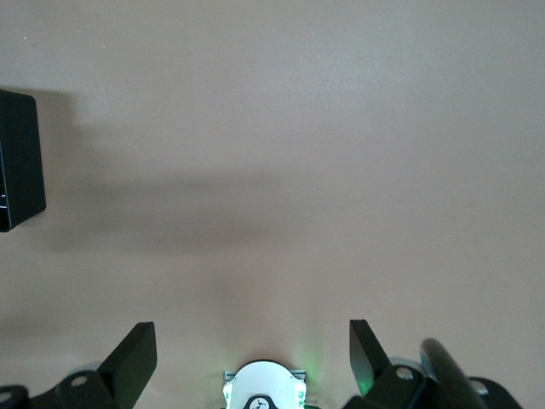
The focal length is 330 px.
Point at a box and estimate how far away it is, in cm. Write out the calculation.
Position in the image: (16, 163)
Endpoints: (22, 94), (22, 221)
Size in pixels = 221 − 94 = 127 px
Actual size ≈ 22.2 cm
Depth = focal length × actual size ÷ size in pixels = 330 × 22.2 ÷ 127 = 57.7 cm
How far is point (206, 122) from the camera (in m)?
0.606
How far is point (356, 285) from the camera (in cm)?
68.5
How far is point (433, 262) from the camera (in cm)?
66.7
